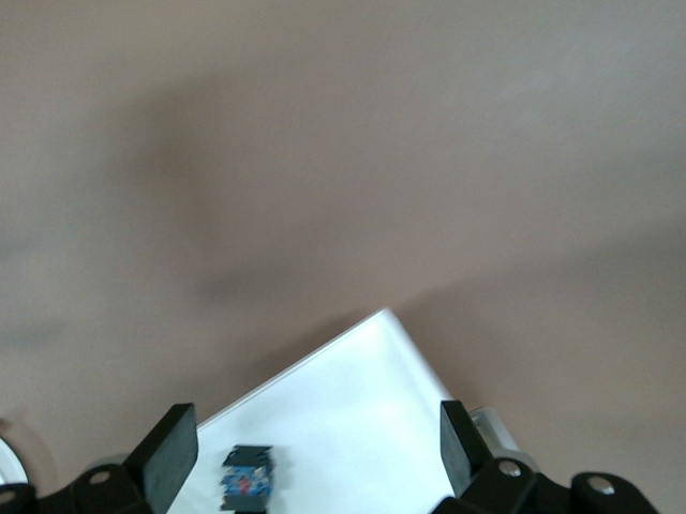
more remote of the spot at pixel (34, 235) and the spot at pixel (403, 20): the spot at pixel (34, 235)
distance the spot at pixel (403, 20) to the spot at pixel (373, 200): 154 millimetres
depth at the spot at pixel (644, 163): 349 millimetres
camera-to-spot at pixel (637, 210) distance: 356 millimetres
the spot at pixel (373, 200) distance to camera: 378 millimetres
range to the spot at pixel (632, 76): 339 millimetres
sensor-to-spot at pixel (487, 87) distance: 352 millimetres
